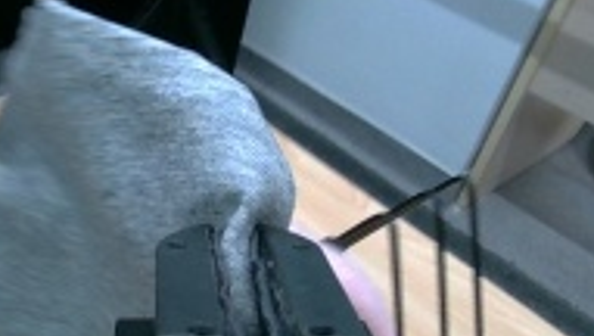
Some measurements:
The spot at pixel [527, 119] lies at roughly 164.1 cm from the camera.
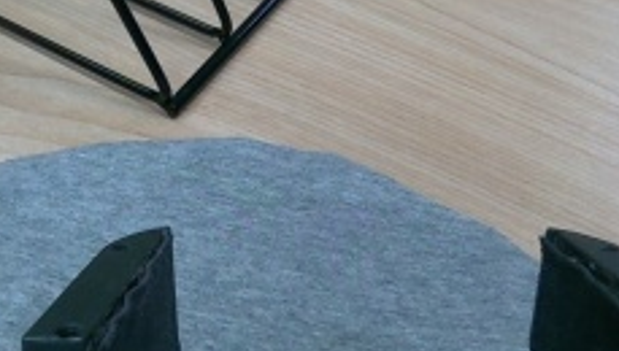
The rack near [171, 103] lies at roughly 17.5 cm from the camera.
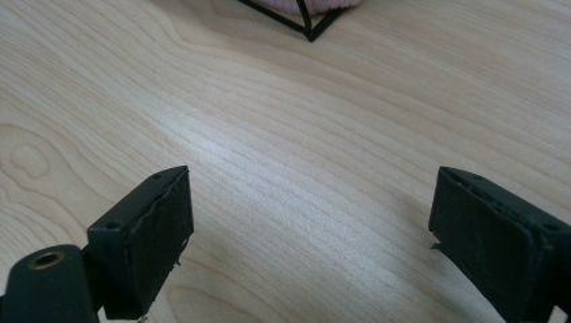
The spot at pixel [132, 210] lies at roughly 6.6 cm from the camera.
